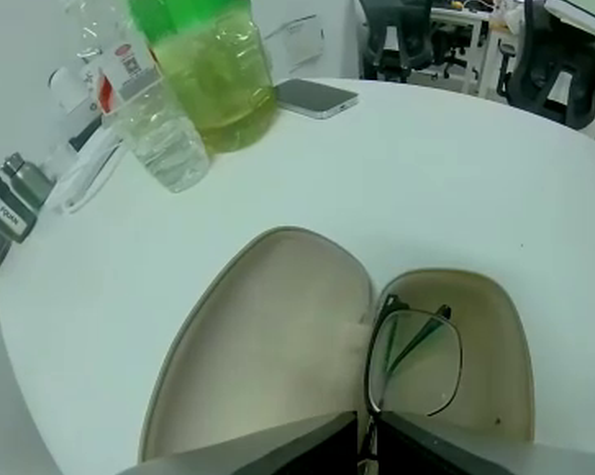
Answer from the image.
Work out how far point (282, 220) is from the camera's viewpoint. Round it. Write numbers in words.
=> Twenty-two centimetres.
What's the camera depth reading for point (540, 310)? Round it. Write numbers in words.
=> Eleven centimetres.
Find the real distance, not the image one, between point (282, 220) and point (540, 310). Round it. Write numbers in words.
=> Twenty-one centimetres.
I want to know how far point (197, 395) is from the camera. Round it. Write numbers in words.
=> Ten centimetres.
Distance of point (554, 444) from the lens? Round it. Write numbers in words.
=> Six centimetres.
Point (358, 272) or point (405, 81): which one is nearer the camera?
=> Point (358, 272).
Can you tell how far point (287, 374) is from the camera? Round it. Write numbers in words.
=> Twelve centimetres.
